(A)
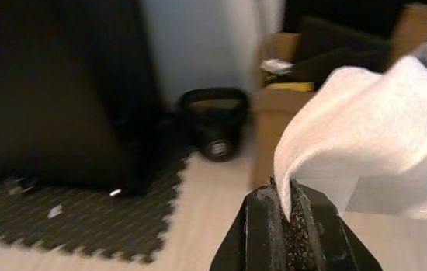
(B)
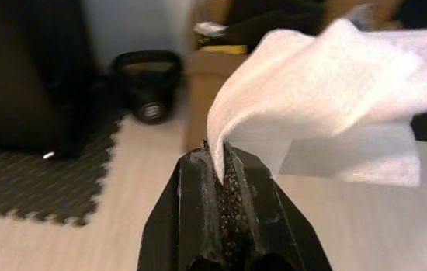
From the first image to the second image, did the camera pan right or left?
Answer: right
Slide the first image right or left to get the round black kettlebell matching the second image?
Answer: left
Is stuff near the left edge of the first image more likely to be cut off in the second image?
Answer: yes
